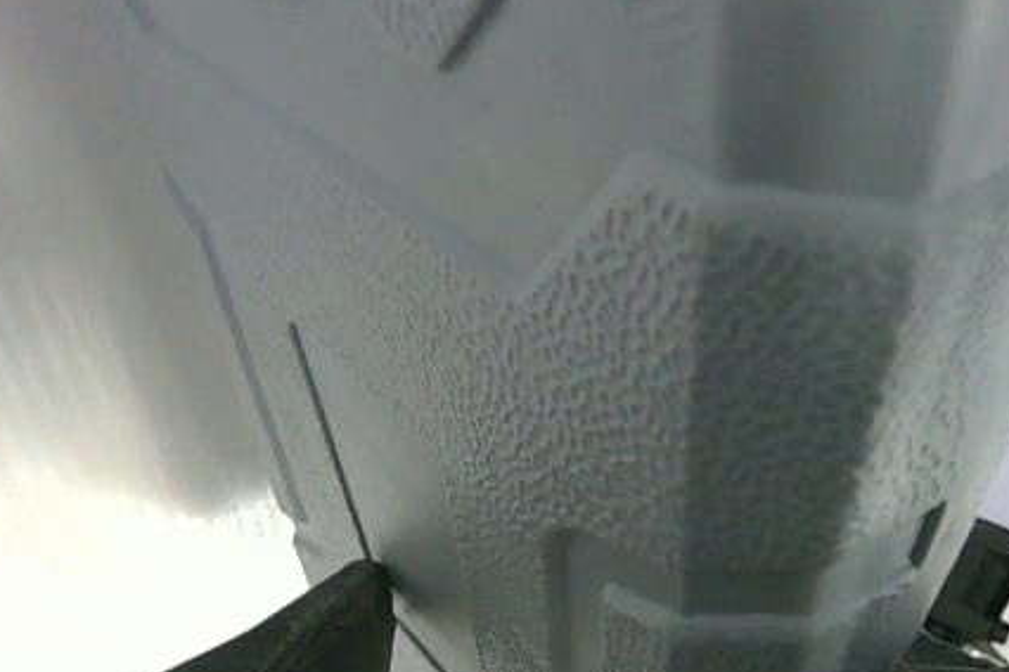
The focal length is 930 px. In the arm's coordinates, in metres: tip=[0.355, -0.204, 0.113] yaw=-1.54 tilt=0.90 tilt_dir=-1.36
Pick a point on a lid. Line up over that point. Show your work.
Lid: at (714, 367)
Where the gripper would land: (239, 368)
Offset right in the image: about -0.031 m, ignoring height (the point only appears right of the landing spot because of the viewpoint)
Offset up in the image: about 0.076 m
Image right, in the arm's axes = (cos(yaw), sin(yaw)) = (cos(-1.54), sin(-1.54)) = (0.031, -1.000)
Image up, in the arm's axes = (-sin(yaw), cos(yaw)) = (1.000, 0.031)
Move = offset right * image right + offset up * image up = -0.031 * (0.031, -1.000) + 0.076 * (1.000, 0.031) = (0.075, 0.033) m
Goal = tip + move = (0.355, -0.204) + (0.075, 0.033) = (0.430, -0.171) m
Distance to move = sqrt(0.075^2 + 0.033^2) = 0.082 m
Lined up to begin with (within 0.02 m)? 0.082 >= 0.02, so no
